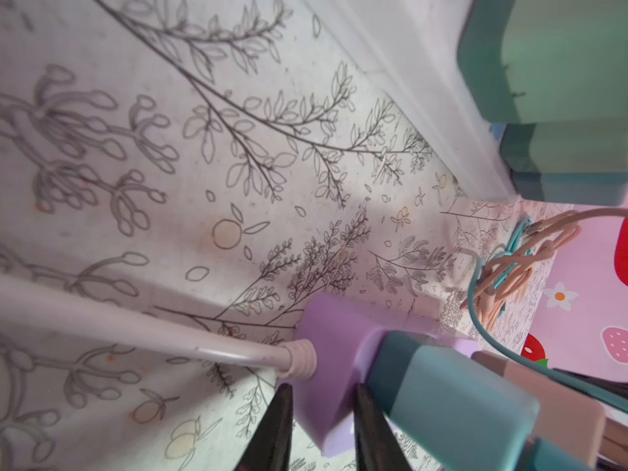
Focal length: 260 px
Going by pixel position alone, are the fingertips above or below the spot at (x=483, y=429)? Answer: In the frame, the fingertips are above the spot at (x=483, y=429).
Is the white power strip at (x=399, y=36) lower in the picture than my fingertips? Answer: No.
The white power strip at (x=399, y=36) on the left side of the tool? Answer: No
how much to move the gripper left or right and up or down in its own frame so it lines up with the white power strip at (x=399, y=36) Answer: Shift 2.1 cm to the right and 10.4 cm up.
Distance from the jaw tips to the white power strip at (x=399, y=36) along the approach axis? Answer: Still 2.9 cm.
